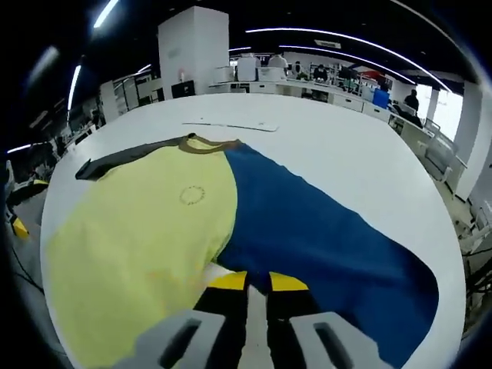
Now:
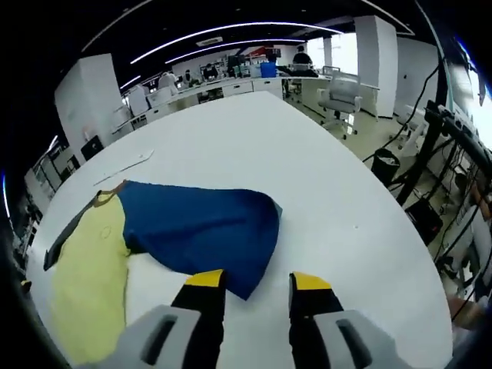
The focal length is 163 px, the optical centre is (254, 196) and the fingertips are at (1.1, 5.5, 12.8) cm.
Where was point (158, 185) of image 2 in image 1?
[295, 176]
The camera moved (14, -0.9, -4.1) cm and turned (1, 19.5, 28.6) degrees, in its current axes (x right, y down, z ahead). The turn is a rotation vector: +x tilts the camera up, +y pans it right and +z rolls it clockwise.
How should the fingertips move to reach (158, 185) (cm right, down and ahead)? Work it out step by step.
Match in image 1: (295, 176)
Lens distortion: too large to triangulate
Depth ≈ 25.7 cm
Right of the camera ≈ -17.2 cm
Down from the camera ≈ -2.0 cm
From the fingertips = (right, down, depth) - fingertips = (-17.2, -2.0, 25.7) - (1.1, 5.5, 12.8) = (-18.3, -7.5, 12.9) cm
If I closed now, would that point be between the fingertips? no
